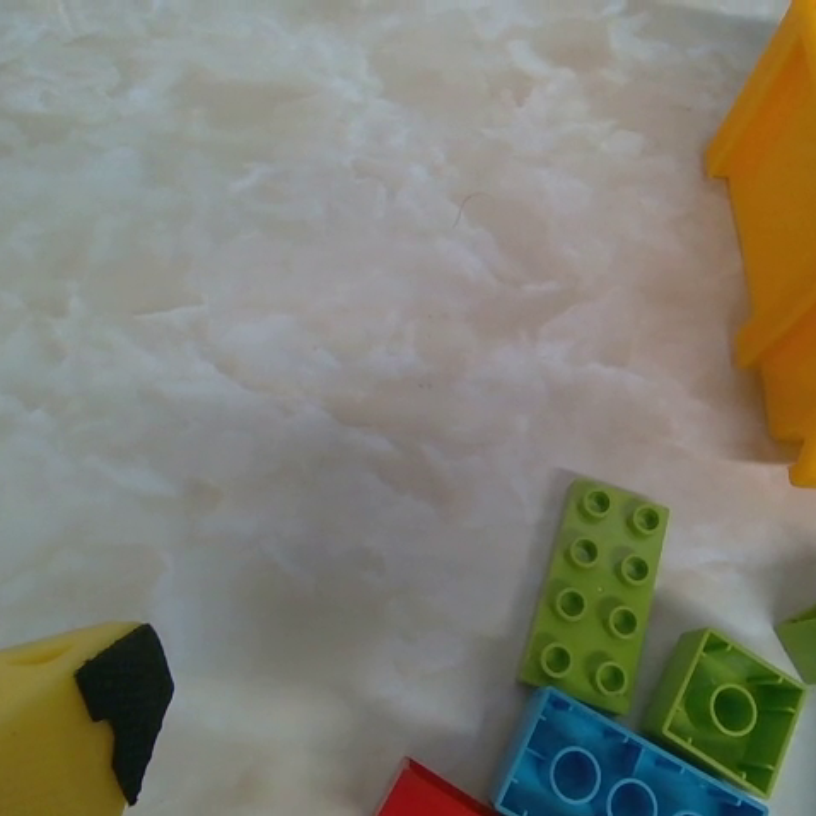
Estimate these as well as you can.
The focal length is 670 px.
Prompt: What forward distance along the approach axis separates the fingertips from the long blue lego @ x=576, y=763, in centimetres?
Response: Around 4.7 centimetres

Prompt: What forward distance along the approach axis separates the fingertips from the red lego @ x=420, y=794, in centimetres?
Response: Around 3.0 centimetres

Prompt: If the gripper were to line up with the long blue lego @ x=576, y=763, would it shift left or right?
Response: Right

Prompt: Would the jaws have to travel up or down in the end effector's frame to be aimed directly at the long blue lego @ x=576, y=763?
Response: Down

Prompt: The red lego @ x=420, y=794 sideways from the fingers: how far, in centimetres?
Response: 1.6 centimetres to the left

